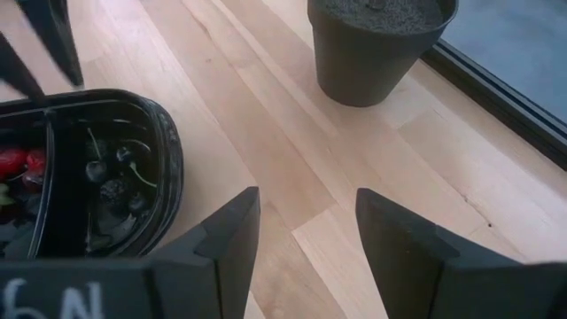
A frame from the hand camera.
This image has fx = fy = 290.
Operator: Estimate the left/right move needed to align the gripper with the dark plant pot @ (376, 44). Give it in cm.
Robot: right: 5.8 cm
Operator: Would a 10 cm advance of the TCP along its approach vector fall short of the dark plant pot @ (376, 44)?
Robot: yes
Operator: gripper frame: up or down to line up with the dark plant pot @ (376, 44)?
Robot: up
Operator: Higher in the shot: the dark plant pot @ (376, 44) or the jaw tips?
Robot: the dark plant pot @ (376, 44)
